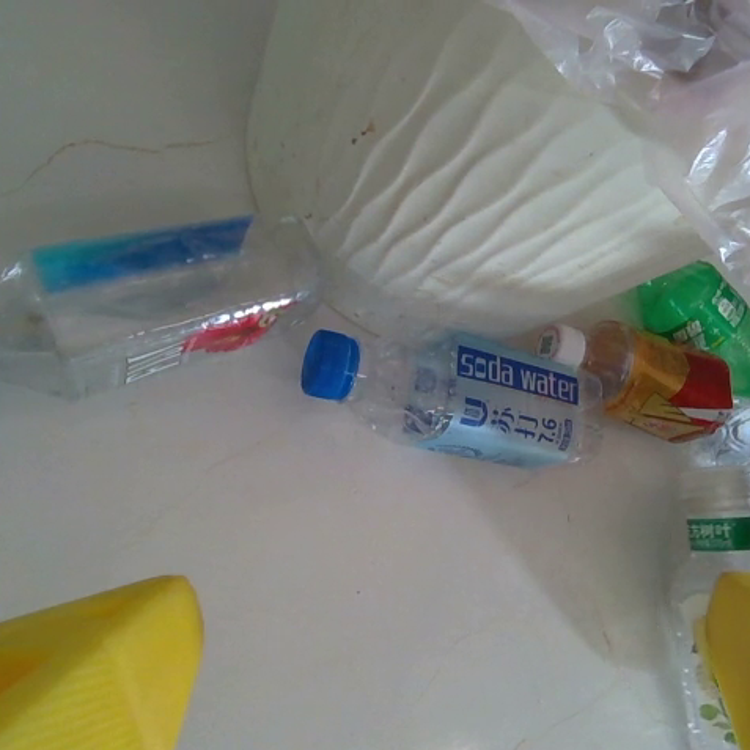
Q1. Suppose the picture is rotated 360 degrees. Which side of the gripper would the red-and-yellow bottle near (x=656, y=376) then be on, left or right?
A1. Right

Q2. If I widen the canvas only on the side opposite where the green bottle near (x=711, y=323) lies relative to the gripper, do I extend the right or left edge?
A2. Left

